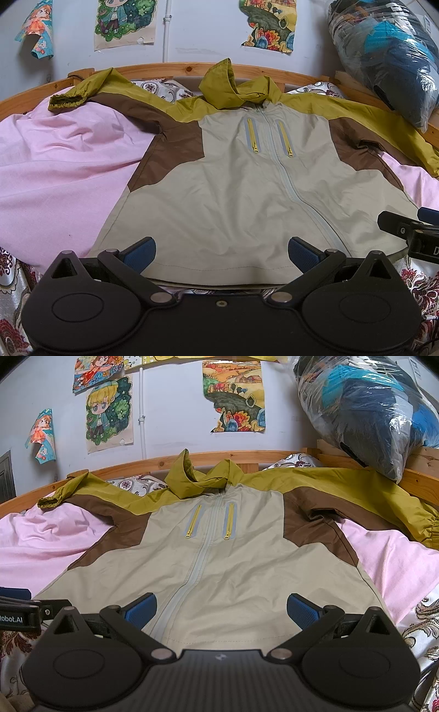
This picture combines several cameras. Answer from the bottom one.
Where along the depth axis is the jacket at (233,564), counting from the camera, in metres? 0.358 metres
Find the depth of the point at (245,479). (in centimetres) 64.0 centimetres
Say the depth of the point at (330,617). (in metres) 0.076 metres
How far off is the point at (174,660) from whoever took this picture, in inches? 2.1 inches
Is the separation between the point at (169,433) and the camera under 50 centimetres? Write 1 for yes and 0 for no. 0
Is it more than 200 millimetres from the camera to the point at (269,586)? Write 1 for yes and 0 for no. 1
